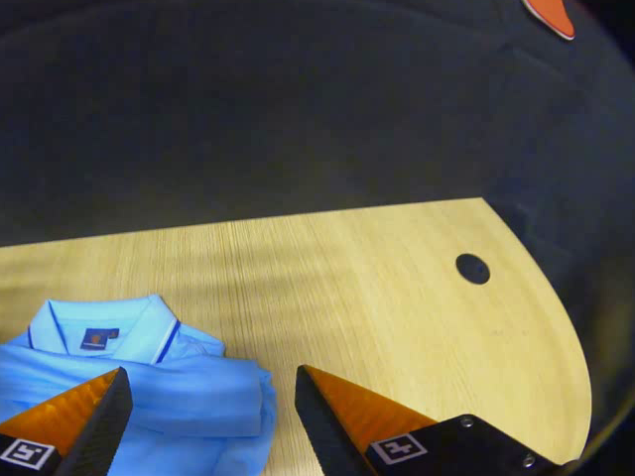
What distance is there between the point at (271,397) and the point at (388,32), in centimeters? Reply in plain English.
The 3D distance between the point at (271,397) and the point at (388,32) comes to 37.2 centimeters.
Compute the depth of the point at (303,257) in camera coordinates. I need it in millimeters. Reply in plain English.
The point at (303,257) has a depth from the camera of 379 millimeters.
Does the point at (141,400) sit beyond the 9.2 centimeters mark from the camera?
yes
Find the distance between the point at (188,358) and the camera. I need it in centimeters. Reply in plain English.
Looking through the camera, the point at (188,358) is about 23.6 centimeters away.
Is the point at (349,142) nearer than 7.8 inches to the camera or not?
no
